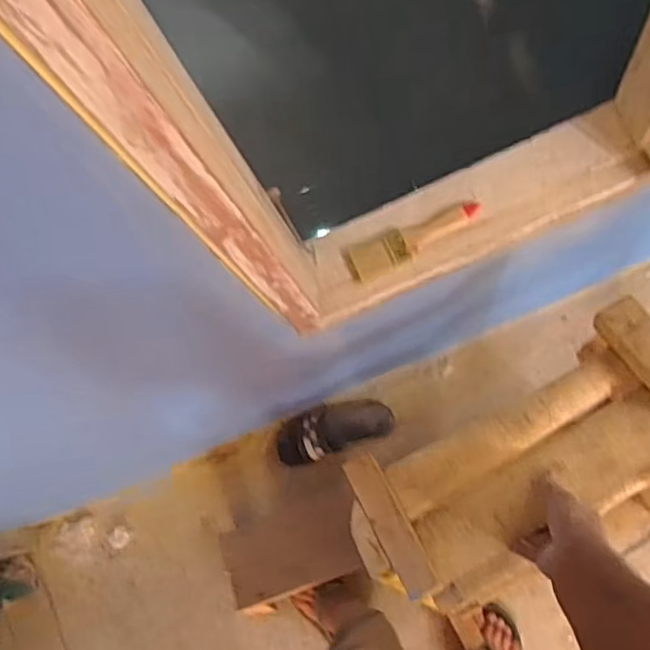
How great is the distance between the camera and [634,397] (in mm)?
739

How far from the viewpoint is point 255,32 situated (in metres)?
1.586

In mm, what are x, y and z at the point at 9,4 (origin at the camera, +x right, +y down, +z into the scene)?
(-147, -145, 337)

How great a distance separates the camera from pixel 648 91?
0.779 m

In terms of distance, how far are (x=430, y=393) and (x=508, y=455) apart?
0.596 m

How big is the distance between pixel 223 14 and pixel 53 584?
1303mm

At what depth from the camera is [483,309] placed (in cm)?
113.8

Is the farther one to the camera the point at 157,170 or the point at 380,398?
the point at 380,398

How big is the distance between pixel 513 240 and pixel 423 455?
0.315 m

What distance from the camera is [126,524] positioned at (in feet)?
4.517

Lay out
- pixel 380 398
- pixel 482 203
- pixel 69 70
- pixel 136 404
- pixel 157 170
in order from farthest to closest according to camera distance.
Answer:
pixel 380 398, pixel 136 404, pixel 482 203, pixel 157 170, pixel 69 70

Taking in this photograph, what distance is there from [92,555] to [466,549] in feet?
3.145

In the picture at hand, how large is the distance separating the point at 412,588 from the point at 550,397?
0.286 metres

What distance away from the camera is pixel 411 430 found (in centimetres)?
137.2

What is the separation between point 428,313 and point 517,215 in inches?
10.58

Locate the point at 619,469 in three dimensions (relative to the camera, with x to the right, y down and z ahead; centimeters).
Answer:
(33.4, 16.9, 71.3)

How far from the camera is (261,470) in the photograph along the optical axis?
138.2 centimetres

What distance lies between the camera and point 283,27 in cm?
159.3

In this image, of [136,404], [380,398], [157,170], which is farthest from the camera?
[380,398]

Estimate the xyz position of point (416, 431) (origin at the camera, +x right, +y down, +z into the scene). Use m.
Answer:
(0.198, 0.239, 1.372)

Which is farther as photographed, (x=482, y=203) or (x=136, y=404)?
(x=136, y=404)

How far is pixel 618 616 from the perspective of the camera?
46.0 centimetres

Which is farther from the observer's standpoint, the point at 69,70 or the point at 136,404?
the point at 136,404
